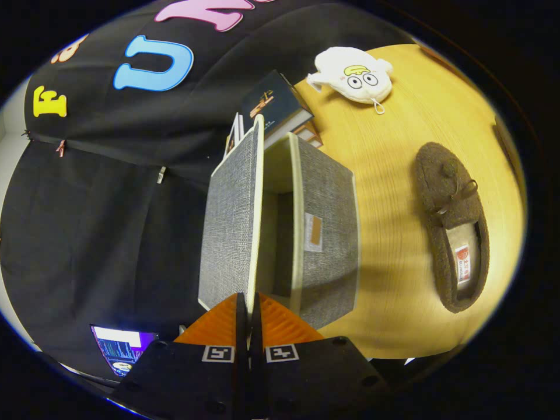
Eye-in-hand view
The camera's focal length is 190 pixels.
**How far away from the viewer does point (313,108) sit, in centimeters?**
46.2 centimeters

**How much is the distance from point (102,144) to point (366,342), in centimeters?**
133.4 centimeters

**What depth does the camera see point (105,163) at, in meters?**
0.696 meters

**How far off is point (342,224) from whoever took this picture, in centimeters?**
26.7 centimeters

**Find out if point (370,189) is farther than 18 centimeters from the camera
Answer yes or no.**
Yes

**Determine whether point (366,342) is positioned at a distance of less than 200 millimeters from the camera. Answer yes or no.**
No

